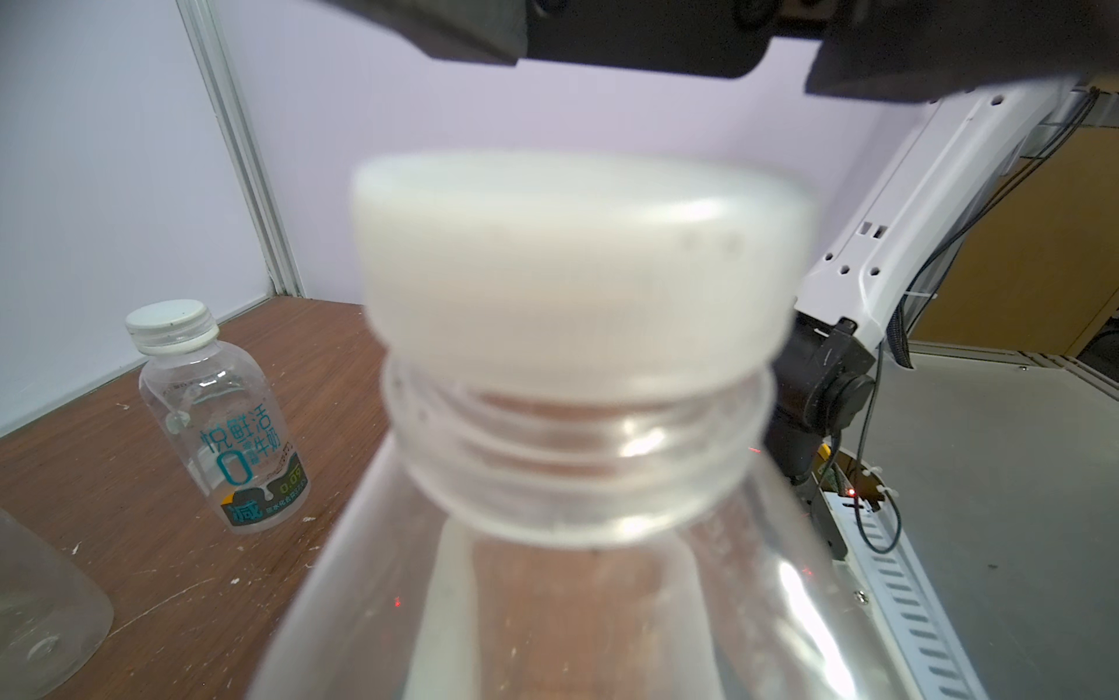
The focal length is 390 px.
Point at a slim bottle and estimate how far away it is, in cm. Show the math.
Pixel: (230, 437)
Endpoints: (154, 304), (282, 520)
Apparent span = sqrt((282 - 154)**2 + (520 - 304)**2) = 251 px
True span ~ 16.5 cm
Depth = focal length * true span / apparent span = 390 * 16.5 / 251 = 25.6 cm
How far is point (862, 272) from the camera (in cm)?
27.8
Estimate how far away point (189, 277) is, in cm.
53.5
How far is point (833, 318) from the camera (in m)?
0.29
